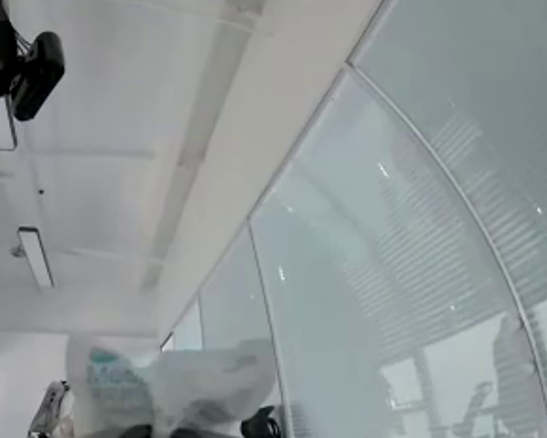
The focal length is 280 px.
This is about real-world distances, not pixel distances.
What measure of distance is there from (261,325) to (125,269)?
10.115 feet

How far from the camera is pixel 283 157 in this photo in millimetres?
1736

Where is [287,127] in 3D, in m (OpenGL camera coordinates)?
(0.095, 0.534, -1.755)

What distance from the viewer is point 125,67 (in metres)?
2.018

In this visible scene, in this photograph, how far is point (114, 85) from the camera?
2076 mm

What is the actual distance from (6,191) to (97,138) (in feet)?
3.730

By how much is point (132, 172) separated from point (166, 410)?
3.056 m

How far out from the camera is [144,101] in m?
2.279

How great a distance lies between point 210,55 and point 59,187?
197.2 centimetres

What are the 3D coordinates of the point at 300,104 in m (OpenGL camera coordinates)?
(0.169, 0.634, -1.667)

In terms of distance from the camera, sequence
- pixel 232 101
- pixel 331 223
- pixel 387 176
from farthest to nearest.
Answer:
pixel 232 101, pixel 331 223, pixel 387 176

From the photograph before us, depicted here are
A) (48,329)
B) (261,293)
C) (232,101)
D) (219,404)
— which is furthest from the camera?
(48,329)

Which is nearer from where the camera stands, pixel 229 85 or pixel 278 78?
pixel 278 78

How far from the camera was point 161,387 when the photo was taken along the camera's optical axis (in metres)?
0.083

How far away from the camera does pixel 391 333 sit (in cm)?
98.6

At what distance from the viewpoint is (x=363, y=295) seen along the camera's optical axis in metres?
1.135

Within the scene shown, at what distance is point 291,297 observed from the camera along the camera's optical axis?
1.497 m

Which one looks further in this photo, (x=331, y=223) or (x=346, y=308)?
(x=331, y=223)

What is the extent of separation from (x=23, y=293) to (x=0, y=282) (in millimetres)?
416

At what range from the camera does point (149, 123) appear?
8.024 ft

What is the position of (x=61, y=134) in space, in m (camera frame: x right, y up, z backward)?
(-1.814, 0.876, -2.129)

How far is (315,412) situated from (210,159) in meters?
2.385

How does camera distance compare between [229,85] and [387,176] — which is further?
[229,85]
